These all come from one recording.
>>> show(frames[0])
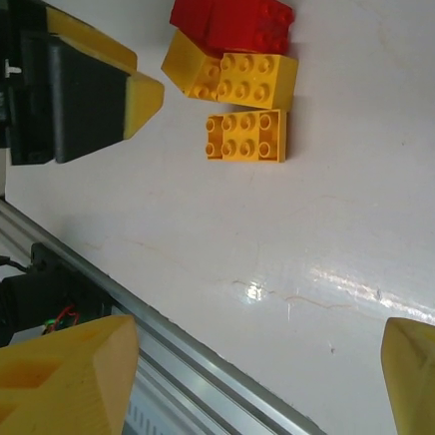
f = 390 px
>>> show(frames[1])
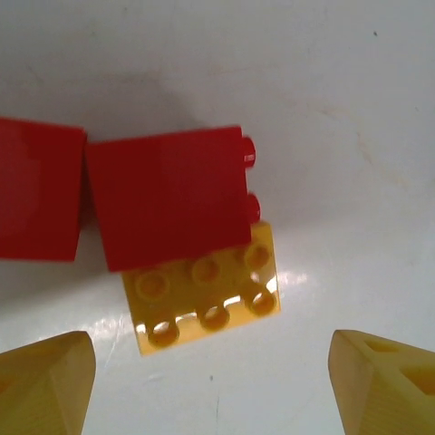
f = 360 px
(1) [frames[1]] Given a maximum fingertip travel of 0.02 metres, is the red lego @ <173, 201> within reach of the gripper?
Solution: No.
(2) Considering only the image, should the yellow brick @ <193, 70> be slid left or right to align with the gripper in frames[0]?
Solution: Right.
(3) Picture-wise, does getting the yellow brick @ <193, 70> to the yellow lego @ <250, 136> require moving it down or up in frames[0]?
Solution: Down.
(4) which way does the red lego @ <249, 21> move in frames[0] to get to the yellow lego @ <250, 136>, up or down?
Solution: Down.
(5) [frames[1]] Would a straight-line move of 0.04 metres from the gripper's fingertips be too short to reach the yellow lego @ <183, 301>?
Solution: No.
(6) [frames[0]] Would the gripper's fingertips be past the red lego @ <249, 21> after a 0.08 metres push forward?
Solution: No.
